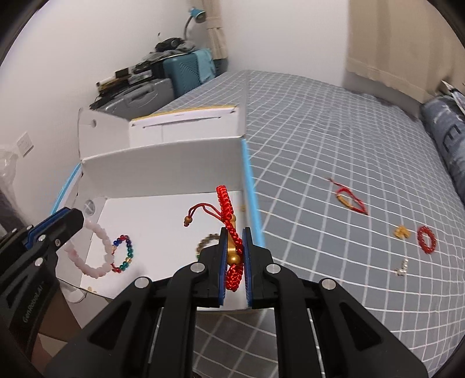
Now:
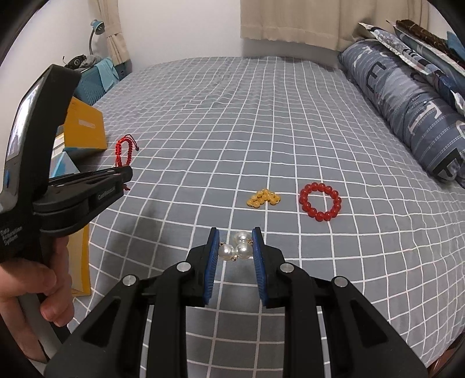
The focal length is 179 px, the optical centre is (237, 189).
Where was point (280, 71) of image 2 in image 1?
[378, 113]
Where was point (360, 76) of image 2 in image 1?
[438, 133]
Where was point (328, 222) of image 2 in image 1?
[430, 255]
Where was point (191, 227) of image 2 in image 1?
[367, 248]
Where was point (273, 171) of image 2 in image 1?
[402, 212]
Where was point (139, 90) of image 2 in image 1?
[247, 92]
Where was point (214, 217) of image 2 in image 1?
[379, 242]
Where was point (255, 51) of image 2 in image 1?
[354, 85]
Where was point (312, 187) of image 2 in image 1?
[423, 229]
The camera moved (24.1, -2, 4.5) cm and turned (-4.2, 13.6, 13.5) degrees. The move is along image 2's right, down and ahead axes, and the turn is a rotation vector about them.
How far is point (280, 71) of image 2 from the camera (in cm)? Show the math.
In image 1: (378, 113)
Lens distortion: too large to triangulate
Depth by eye ≈ 71.7 cm
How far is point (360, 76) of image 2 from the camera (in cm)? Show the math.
In image 1: (438, 133)
Lens distortion: too large to triangulate
Depth by eye ≈ 55.9 cm
